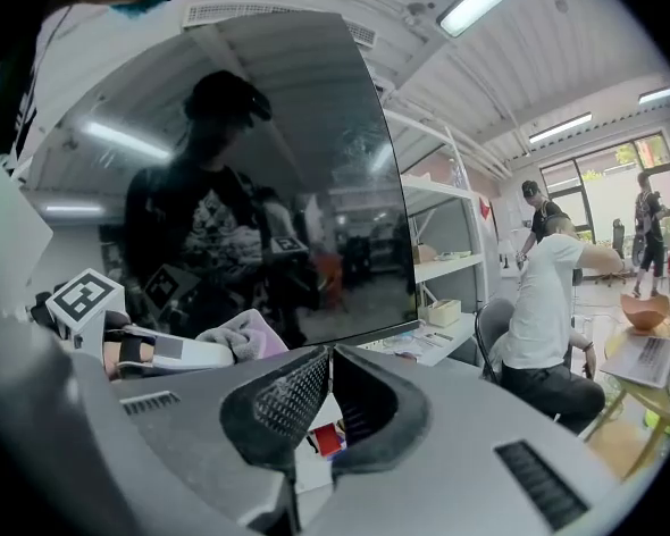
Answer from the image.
From where the picture was taken, the cloth @ 242,335 is about 15.2 cm away.
A string stretched from the cloth @ 242,335 to pixel 437,348 would measure 100.2 cm.
The distance from the camera to pixel 293,155 is 17.9 cm.
Pixel 477,217 appears at a camera distance of 97.4 cm.
Relative to the camera, pixel 437,348 sits at a depth of 82.0 cm.
Measured from the camera, pixel 353,259 is 20.1 cm away.
